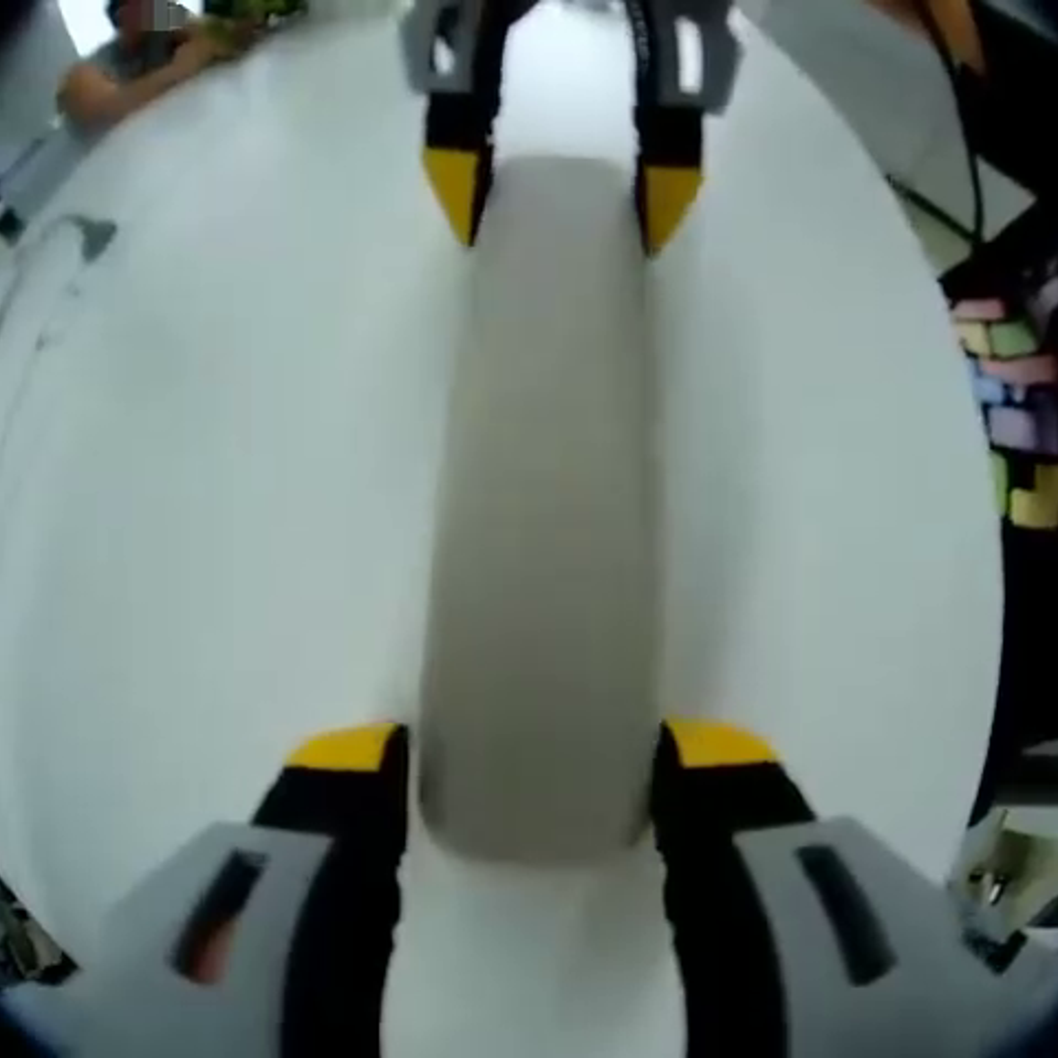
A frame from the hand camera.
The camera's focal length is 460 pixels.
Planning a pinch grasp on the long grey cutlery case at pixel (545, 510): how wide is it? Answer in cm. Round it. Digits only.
5
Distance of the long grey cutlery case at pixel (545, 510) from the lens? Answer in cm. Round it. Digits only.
11
